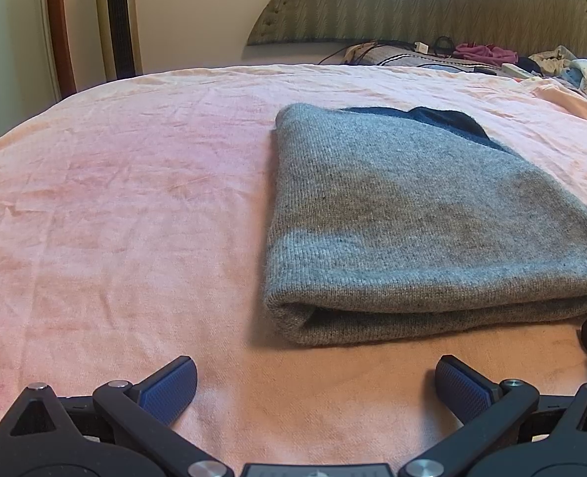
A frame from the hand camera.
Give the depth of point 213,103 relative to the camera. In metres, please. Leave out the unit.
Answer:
0.46
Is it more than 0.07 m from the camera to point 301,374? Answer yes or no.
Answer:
yes
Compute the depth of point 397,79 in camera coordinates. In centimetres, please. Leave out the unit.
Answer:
58
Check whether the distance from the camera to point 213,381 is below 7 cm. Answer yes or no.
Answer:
no
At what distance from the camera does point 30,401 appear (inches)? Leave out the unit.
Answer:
3
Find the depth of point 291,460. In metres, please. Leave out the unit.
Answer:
0.11
